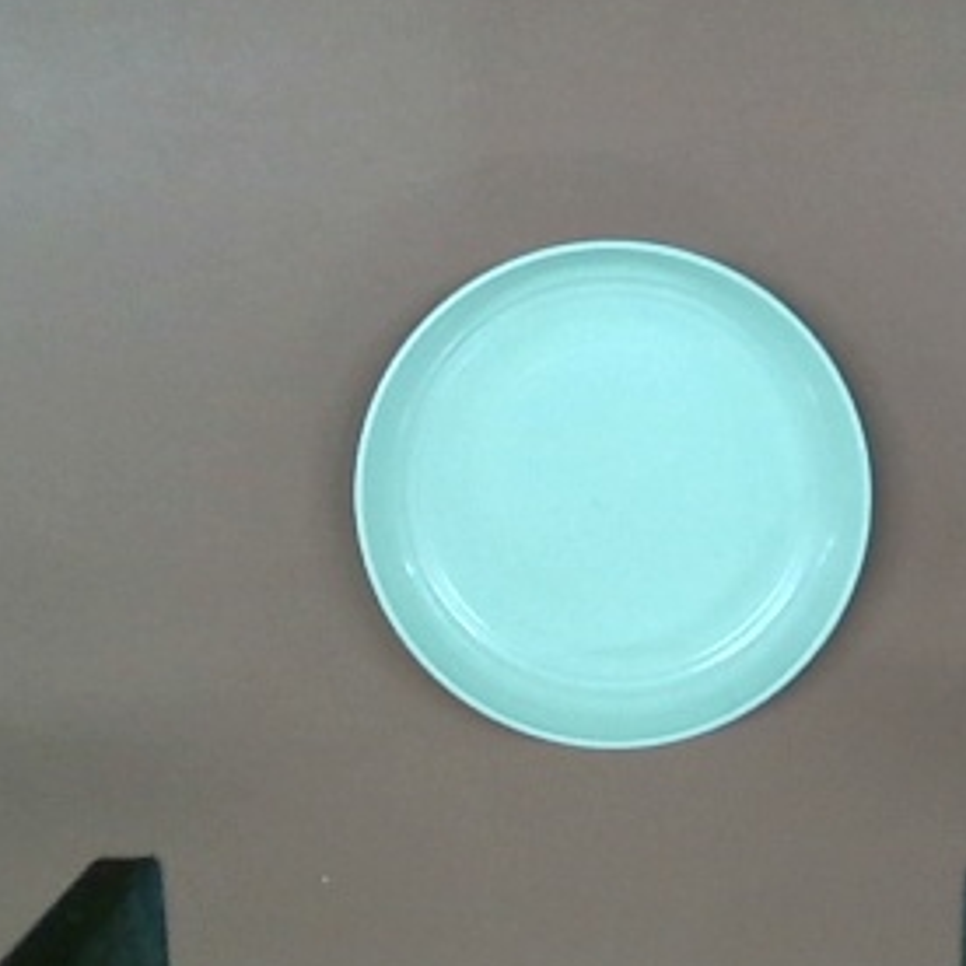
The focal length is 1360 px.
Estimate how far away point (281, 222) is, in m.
0.54
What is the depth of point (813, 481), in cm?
53.4
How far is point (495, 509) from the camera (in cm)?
54.1
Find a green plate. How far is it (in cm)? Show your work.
Pixel: (614, 495)
Endpoints: (358, 495), (869, 495)
Span in pixels = 869 - 358 = 511 px
Real span ~ 19.8 cm
Distance = focal length * real span / span in pixels = 1360 * 19.8 / 511 = 52.7 cm
